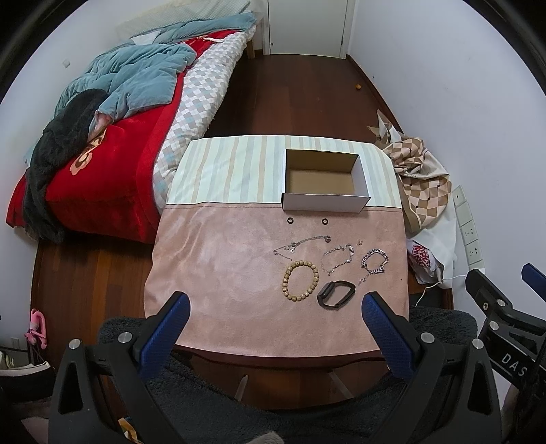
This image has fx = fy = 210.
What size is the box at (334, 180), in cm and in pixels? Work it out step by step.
Actual size ≈ 19.3 cm
Edge pixels: (283, 179), (366, 182)
Apparent size = √((366 - 283)² + (182 - 179)²) = 83 px
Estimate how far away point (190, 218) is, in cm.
45.2
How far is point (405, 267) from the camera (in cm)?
40.0
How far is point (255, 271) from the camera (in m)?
0.406
